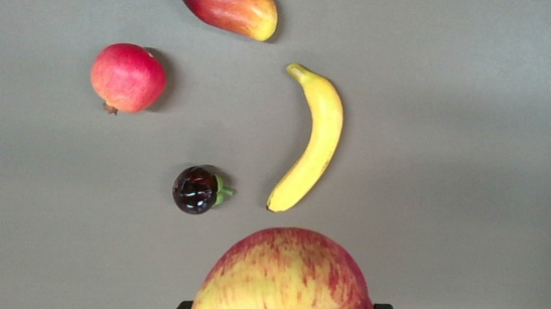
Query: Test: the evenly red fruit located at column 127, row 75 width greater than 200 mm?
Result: no
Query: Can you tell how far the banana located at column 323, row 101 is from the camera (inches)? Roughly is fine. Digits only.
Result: 18
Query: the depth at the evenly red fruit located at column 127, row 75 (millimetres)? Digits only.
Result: 434
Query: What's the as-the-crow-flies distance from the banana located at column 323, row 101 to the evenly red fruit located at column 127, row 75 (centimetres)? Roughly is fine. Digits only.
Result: 22
